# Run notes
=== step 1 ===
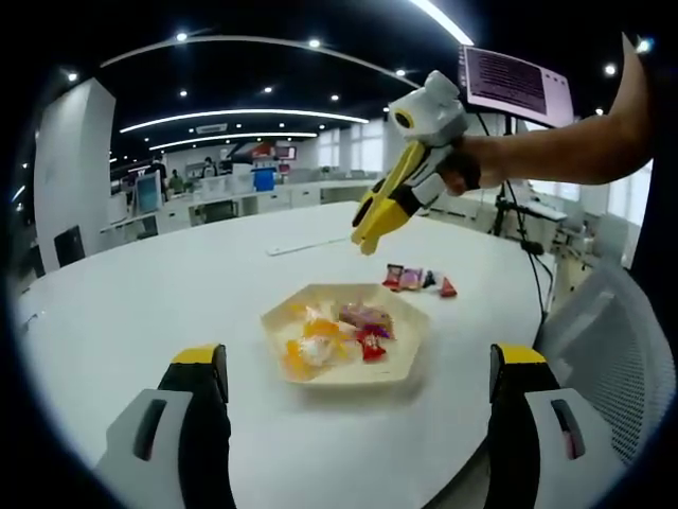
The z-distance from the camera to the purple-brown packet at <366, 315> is 314 millimeters.
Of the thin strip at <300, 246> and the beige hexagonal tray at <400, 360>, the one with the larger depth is the thin strip.
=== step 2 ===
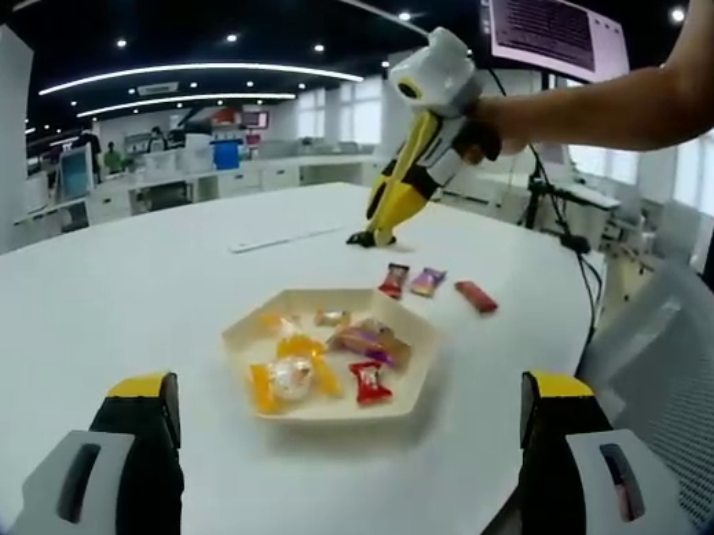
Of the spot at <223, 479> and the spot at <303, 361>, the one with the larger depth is the spot at <303, 361>.
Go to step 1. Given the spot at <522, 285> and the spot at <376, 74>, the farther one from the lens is the spot at <376, 74>.
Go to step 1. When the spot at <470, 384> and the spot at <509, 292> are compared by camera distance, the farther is the spot at <509, 292>.
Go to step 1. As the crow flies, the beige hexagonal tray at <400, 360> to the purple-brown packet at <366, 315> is 88 millimeters.
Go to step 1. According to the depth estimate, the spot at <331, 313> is 338 millimeters from the camera.
